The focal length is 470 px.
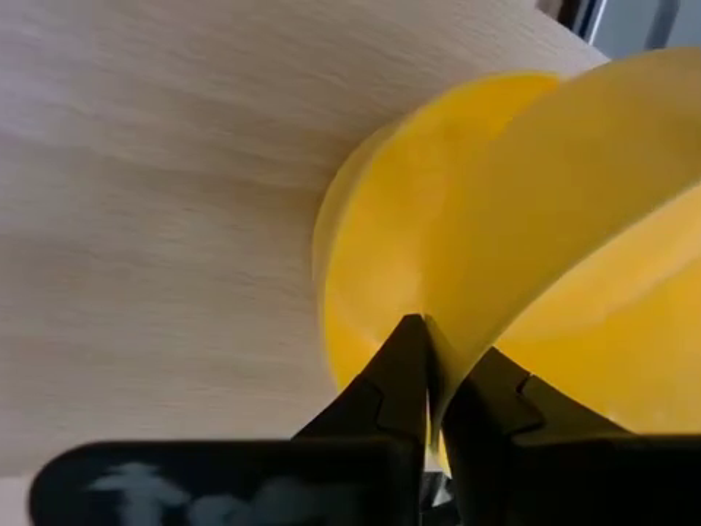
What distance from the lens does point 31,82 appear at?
0.124 meters

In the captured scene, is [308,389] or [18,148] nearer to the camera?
[18,148]

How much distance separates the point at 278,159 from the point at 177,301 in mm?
55

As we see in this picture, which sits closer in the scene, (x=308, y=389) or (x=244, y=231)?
(x=244, y=231)

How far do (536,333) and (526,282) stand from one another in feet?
0.265

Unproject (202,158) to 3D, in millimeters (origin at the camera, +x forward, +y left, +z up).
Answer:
(143, 43, 31)

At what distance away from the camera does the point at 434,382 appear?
8.9 centimetres

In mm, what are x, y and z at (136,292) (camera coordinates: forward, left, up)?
(149, 64, -9)

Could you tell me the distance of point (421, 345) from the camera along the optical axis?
0.087 m

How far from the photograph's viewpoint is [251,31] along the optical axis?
13.7cm

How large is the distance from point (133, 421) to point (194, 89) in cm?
10.7

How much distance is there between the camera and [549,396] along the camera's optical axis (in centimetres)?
6.5

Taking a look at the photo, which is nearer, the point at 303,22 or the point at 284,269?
the point at 303,22

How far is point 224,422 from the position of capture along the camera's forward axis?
17.4 cm

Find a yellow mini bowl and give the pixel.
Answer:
(659, 219)

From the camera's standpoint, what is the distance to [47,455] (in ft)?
0.509

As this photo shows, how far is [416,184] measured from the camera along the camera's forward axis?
161mm

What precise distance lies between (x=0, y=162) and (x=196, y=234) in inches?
1.96
